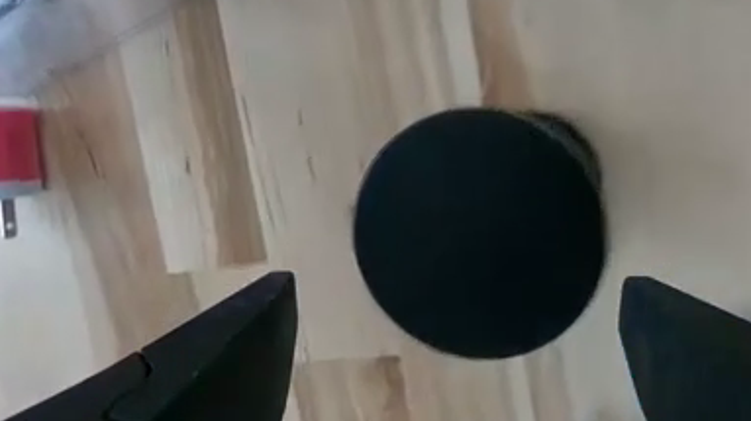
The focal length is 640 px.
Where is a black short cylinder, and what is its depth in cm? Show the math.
Position in the image: (477, 233)
Edge pixels: (353, 233), (604, 233)
Span in the image = 604 − 353 = 251 px
Physical span ≈ 4.4 cm
Depth = focal length × physical span ÷ span in the image = 640 × 4.4 ÷ 251 = 11.2 cm
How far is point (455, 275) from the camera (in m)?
0.11
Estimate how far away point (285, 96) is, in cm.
22.5
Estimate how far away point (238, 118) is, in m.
0.23
